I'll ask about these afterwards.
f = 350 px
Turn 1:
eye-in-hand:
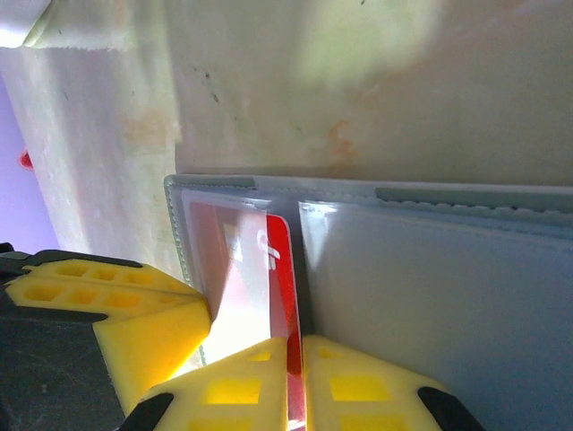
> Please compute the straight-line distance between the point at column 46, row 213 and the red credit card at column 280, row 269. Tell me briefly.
Straight line: 60.9 centimeters.
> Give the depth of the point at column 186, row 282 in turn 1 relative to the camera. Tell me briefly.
Roughly 15.0 centimeters from the viewpoint.
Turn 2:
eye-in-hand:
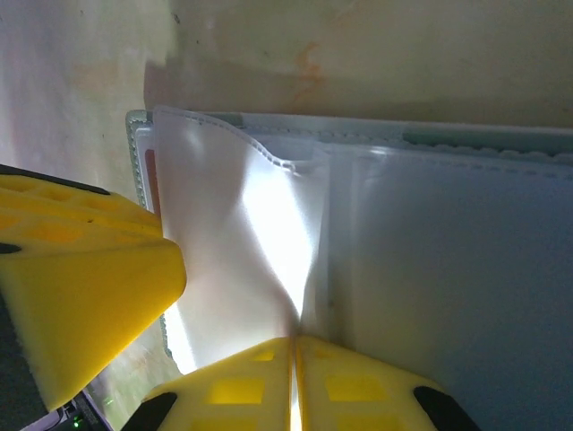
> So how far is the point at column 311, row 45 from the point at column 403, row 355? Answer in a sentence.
My estimate is 6.7 centimeters.
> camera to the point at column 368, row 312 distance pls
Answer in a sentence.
The camera is 7.5 centimeters from the point at column 368, row 312.
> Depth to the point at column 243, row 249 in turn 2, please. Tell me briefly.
9.3 centimeters, roughly.
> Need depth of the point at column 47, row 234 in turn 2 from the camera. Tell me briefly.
About 7.7 centimeters from the camera.
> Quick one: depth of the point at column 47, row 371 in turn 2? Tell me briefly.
Looks like 6.7 centimeters.
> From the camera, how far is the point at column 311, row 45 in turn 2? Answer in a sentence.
I'd say 7.0 centimeters.
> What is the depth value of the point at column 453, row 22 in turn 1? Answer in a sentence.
The depth is 5.4 centimeters.
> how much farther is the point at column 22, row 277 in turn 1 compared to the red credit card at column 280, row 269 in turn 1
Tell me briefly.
Roughly 3.0 centimeters farther from the camera.
